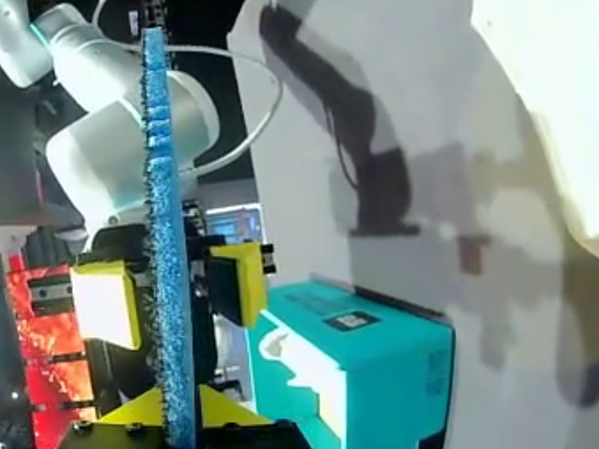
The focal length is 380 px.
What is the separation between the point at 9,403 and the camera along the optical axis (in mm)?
4005

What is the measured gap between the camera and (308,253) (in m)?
0.706

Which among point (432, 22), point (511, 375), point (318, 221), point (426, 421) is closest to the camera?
point (511, 375)

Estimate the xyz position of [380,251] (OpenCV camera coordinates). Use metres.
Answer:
(0.108, 0.034, 0.484)

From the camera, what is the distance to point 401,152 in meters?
0.413

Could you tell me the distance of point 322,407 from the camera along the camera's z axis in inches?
27.25

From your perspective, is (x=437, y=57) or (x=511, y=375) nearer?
(x=511, y=375)

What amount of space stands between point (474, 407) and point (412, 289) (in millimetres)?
157

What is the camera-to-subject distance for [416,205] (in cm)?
40.7

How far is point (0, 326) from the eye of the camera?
4242 millimetres

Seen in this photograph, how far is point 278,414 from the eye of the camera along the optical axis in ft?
2.176

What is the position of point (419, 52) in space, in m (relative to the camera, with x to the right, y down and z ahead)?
(0.133, -0.175, 0.346)

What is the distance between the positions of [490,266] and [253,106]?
0.669 m

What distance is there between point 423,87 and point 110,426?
385 mm

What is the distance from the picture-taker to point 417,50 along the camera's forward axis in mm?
347

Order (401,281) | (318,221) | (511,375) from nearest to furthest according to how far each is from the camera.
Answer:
(511,375), (401,281), (318,221)

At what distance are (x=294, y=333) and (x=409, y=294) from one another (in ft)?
0.479

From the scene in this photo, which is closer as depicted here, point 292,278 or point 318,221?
point 318,221

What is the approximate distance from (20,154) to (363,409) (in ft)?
7.759

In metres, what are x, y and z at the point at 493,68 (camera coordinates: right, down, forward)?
(0.173, -0.131, 0.268)

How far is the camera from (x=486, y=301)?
32.0cm

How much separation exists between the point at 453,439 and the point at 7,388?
631.9 cm

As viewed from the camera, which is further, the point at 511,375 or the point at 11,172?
the point at 11,172
